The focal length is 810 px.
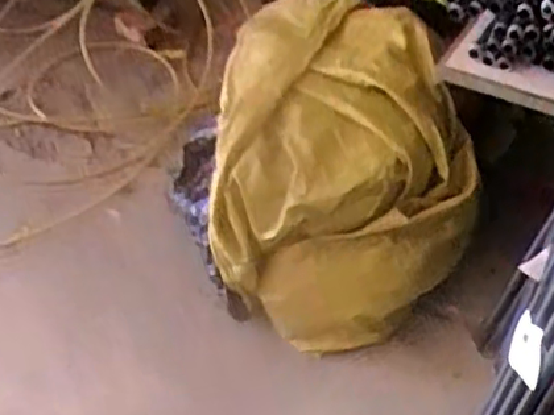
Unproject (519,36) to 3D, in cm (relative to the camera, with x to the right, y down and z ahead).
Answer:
(34.8, -24.7, 115.0)

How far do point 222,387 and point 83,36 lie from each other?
3.172ft

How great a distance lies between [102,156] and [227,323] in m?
0.513

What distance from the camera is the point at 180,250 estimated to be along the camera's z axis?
161.4cm

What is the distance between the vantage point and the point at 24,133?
1816 mm

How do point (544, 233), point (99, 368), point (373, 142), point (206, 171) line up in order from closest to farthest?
point (544, 233) → point (373, 142) → point (99, 368) → point (206, 171)

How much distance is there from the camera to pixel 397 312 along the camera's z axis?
55.68 inches

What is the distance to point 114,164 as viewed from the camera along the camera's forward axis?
5.862 feet

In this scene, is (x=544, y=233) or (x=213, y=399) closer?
(x=544, y=233)

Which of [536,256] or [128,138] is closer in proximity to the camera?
[536,256]

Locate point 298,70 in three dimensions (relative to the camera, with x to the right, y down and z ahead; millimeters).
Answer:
(41, -247, 1486)

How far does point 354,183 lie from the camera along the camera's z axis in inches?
52.22

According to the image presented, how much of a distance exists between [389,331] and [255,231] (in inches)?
11.93

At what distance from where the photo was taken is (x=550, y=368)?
1032 mm

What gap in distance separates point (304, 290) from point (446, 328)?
0.273 meters

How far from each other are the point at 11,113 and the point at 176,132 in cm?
38.3

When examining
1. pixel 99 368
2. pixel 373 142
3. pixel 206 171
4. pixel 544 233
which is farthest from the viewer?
pixel 206 171

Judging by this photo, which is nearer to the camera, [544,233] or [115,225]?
[544,233]

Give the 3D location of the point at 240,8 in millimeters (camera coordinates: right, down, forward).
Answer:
(-94, -542, 2280)

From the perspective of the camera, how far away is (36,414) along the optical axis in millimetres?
1441

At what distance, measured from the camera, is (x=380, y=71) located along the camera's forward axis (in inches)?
58.02

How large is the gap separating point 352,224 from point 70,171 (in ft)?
2.288

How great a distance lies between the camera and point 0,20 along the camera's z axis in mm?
2136
